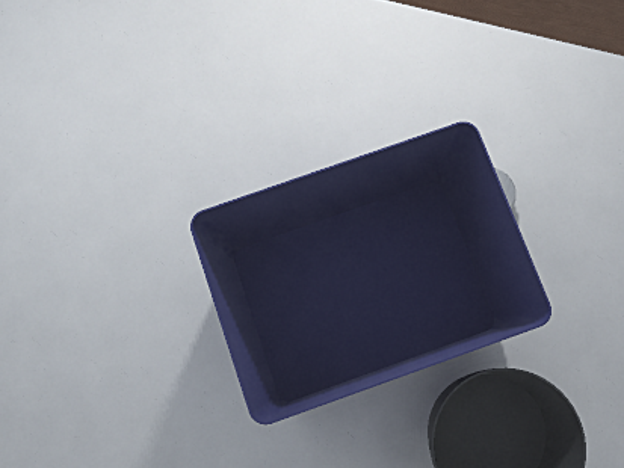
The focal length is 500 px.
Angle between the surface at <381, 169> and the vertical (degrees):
0
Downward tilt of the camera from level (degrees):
77
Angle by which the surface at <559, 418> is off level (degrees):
84
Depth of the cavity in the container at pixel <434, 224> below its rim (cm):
21.4
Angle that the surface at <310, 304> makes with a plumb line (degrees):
90
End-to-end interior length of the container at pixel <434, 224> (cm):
35.0
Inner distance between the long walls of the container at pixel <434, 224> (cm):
24.9
